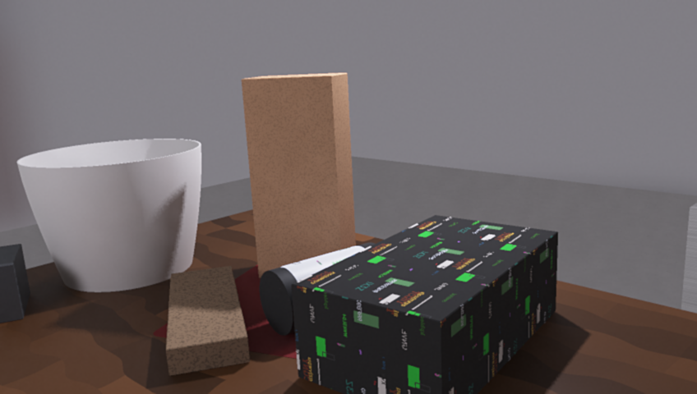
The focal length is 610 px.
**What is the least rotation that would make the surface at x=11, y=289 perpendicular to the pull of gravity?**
approx. 90 deg

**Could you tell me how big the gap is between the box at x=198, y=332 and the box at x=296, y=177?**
approx. 36 millimeters

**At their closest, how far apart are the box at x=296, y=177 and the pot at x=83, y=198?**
approx. 87 millimeters

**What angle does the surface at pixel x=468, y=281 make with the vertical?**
approx. 90 deg

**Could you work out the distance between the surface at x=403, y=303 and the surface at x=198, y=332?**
approx. 221 millimeters

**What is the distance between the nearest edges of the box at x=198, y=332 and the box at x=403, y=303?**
approx. 57 millimeters

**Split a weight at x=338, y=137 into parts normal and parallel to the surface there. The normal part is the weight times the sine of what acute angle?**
approx. 0 deg

